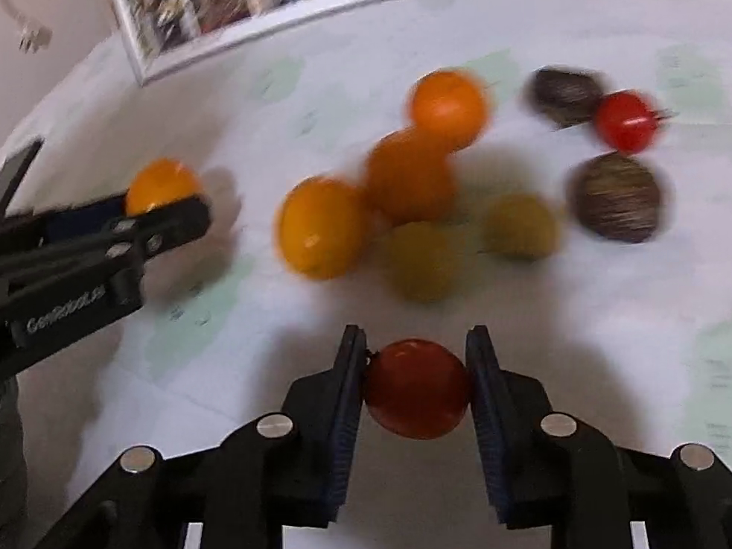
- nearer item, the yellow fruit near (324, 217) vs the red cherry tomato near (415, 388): red cherry tomato
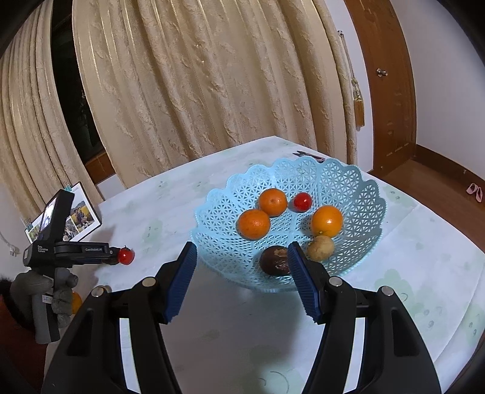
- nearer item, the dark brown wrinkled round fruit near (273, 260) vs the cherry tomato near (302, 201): dark brown wrinkled round fruit
